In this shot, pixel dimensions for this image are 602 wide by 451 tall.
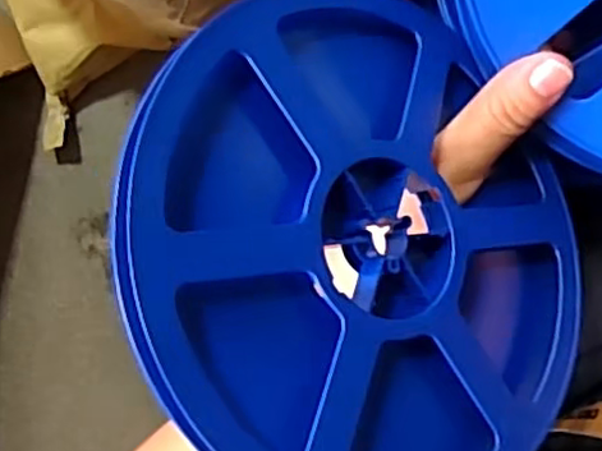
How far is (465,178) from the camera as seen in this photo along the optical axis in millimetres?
298

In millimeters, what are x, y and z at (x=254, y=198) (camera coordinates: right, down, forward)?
(-14, -8, 249)

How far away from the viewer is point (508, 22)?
11.72 inches

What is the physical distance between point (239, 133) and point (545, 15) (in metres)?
0.12

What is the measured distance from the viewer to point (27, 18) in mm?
751

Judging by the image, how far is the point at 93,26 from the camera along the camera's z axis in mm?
747

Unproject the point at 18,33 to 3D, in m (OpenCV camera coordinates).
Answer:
(-0.271, -0.184, 0.760)

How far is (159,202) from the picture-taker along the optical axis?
0.23m

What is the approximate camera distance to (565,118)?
1.001 feet

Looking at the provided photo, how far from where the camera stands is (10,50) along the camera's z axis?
76.9 centimetres

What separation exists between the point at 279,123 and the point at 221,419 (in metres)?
0.09

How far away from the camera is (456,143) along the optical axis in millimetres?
297

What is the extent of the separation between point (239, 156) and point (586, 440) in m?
0.20

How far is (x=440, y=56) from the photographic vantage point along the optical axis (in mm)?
301

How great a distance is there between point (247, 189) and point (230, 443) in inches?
2.92

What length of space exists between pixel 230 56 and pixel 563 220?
0.15m

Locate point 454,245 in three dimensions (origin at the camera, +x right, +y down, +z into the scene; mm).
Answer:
(51, 7, 285)
